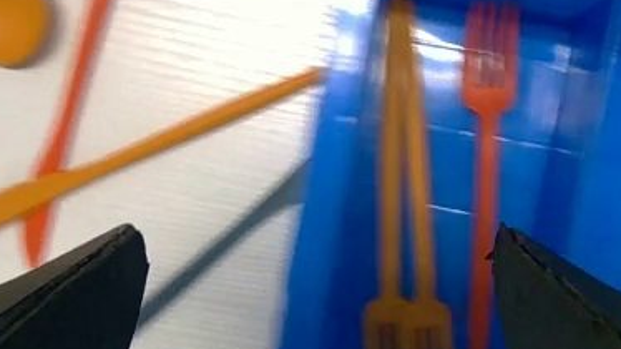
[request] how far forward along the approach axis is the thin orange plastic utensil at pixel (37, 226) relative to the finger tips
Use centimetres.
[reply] About 8.4 cm.
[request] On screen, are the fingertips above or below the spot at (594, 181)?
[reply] Below.
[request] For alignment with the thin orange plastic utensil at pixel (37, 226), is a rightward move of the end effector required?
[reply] no
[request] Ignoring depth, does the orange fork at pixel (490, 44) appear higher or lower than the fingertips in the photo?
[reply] Higher.
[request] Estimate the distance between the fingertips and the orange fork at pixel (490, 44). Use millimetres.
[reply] approx 156 mm
